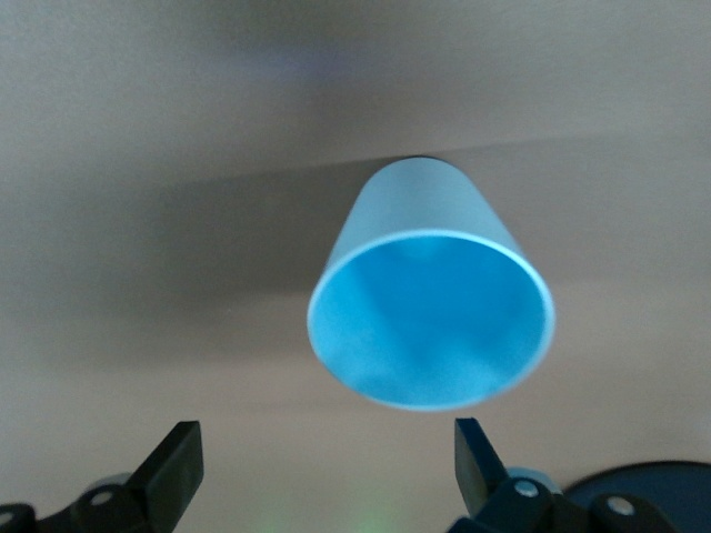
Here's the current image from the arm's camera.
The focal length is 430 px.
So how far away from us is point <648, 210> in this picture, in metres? 0.193 m
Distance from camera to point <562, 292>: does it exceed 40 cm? no
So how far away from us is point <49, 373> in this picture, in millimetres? 292 mm
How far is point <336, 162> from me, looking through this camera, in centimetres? 19.1 cm
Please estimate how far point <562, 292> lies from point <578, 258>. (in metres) 0.022 m
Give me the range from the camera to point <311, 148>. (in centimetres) 18.8 cm
